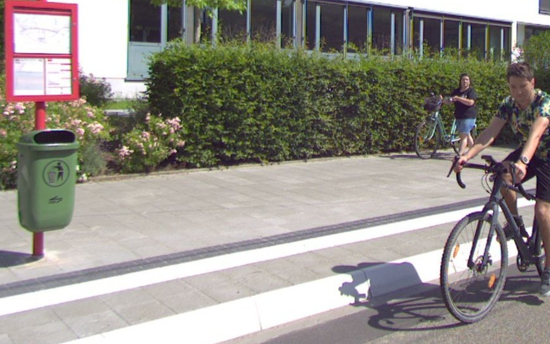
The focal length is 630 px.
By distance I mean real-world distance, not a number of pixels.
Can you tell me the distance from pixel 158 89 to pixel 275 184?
8.37 feet

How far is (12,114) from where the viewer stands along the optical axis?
8.72 meters

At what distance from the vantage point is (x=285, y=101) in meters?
10.4

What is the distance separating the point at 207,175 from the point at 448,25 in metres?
22.9

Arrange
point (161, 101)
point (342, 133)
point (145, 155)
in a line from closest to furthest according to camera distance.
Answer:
point (145, 155) → point (161, 101) → point (342, 133)

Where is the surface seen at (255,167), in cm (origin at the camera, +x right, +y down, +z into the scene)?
(-28, -7, 977)

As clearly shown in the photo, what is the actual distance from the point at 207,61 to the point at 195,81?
13.3 inches

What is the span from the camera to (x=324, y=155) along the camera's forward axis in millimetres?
11251

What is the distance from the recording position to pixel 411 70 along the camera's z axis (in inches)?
457

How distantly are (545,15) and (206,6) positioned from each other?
22499 mm

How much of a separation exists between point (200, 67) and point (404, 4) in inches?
592

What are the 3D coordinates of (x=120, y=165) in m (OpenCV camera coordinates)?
(-2.14, -0.11, 9.19)

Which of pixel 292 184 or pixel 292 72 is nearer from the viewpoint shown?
pixel 292 184

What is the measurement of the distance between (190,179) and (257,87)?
2.02m

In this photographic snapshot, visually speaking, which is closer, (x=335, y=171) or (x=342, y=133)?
(x=335, y=171)

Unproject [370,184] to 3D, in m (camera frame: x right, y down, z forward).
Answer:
(1.30, 0.16, 8.50)

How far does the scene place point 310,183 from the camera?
8.44 metres

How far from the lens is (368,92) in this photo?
11.2m

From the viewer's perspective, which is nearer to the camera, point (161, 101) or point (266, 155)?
point (161, 101)

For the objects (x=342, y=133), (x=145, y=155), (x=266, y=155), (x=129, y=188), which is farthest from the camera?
(x=342, y=133)

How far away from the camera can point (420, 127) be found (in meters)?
10.9

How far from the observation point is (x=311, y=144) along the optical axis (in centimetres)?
1096

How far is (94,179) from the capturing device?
863 cm
